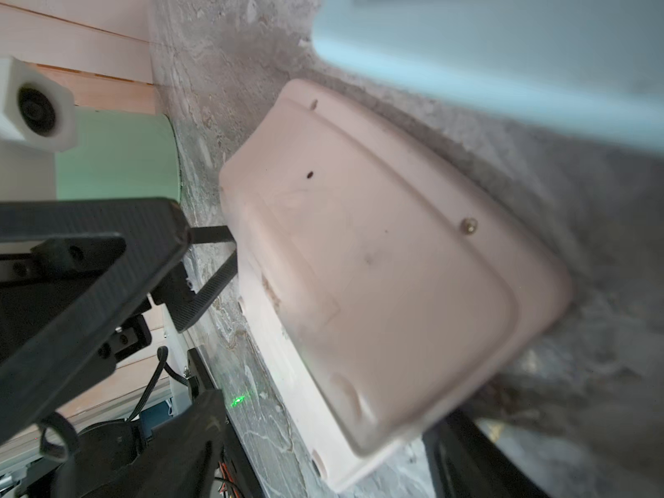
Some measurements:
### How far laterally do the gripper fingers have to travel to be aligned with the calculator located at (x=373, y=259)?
Approximately 1.3 cm to the right.

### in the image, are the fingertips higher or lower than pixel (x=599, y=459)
In the image, the fingertips appear higher than pixel (x=599, y=459).

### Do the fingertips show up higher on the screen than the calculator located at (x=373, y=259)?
No.

